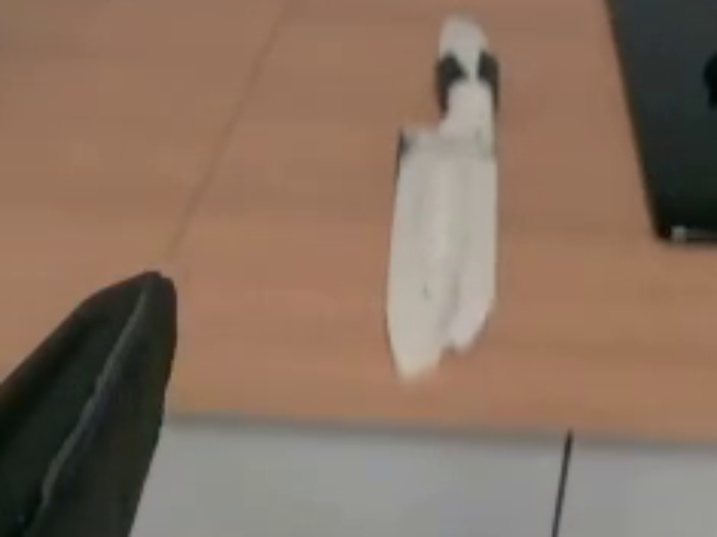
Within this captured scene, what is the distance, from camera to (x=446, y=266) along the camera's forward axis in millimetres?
367

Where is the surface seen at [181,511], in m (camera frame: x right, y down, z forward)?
(-0.070, 0.099, 0.414)

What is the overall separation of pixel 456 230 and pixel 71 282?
0.471ft

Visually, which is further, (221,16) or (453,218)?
(221,16)

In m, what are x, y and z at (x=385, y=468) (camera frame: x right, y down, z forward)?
(0.012, 0.079, 0.390)

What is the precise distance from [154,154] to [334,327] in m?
0.149

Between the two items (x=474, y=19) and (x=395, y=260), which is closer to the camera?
(x=395, y=260)

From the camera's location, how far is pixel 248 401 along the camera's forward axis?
34.8 centimetres

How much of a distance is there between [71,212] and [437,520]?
0.195 m

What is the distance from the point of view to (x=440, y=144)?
43.9 cm

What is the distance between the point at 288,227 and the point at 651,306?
148mm

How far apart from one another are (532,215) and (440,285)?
7.9 cm

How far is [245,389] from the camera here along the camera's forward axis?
0.347 metres

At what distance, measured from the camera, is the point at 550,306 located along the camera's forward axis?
368mm

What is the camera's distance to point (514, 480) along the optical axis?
390 mm

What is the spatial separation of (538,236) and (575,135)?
9.0cm

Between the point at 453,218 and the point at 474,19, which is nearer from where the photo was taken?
the point at 453,218

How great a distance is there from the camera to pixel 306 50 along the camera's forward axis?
1.829 feet

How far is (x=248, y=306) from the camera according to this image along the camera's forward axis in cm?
36.9

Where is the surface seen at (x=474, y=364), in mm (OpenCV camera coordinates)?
(41, 34, 346)

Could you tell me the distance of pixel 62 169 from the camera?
44.9 cm
